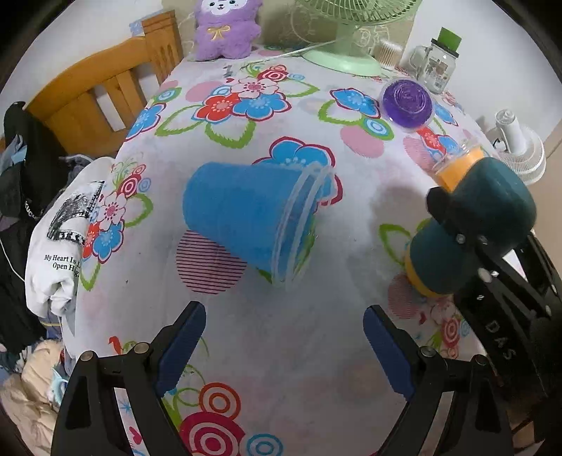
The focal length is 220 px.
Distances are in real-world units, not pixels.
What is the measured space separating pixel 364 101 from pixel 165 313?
0.353m

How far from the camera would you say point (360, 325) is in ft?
0.465

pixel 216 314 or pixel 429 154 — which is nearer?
pixel 216 314

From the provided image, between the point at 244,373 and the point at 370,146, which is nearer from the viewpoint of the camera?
the point at 244,373

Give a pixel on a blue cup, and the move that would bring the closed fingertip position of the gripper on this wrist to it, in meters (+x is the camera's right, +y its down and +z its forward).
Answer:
(246,217), offset (-0.018, -0.048, -0.026)

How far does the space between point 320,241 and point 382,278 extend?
0.058 meters

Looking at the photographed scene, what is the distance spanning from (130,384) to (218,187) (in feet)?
0.346

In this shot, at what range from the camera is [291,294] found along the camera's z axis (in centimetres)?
14.8

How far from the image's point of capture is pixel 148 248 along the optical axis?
0.507 ft

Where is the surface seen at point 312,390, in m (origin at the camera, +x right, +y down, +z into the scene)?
(0.021, 0.101, 0.123)

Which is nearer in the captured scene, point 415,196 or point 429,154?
point 415,196

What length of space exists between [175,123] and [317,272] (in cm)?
24.2

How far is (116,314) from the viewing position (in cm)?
13.1

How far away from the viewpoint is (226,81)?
257 mm

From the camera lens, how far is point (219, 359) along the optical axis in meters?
0.128

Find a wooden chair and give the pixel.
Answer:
(121,99)

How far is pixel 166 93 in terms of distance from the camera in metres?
0.248

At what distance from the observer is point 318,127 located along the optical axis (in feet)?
0.709

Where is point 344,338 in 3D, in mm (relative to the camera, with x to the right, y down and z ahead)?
(44, 66, 138)
